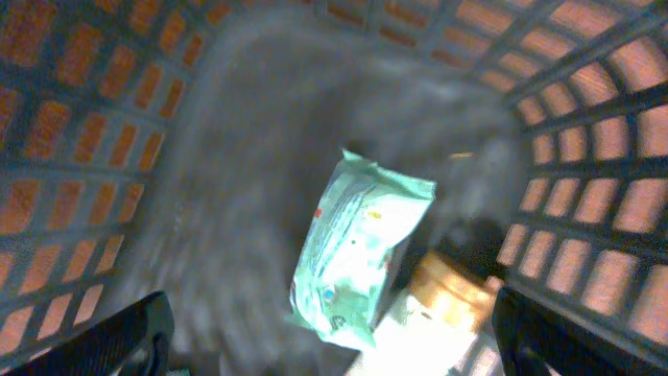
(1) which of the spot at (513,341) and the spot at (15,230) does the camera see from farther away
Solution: I'd go with the spot at (15,230).
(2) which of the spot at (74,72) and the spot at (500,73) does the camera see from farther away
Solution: I'd go with the spot at (500,73).
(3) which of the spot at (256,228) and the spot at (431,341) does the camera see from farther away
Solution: I'd go with the spot at (256,228).
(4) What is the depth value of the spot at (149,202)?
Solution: Approximately 23.4 cm.
